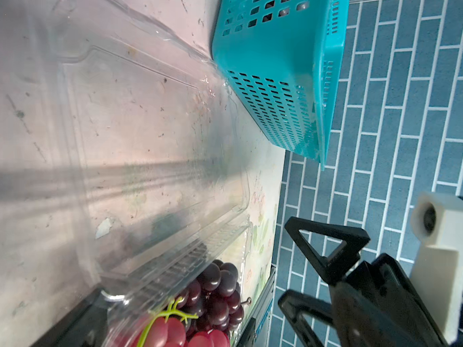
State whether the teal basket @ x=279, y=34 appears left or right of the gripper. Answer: Right.
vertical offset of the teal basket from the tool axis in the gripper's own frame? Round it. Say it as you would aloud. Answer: Up: four inches.
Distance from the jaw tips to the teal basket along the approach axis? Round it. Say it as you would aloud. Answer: Five inches.
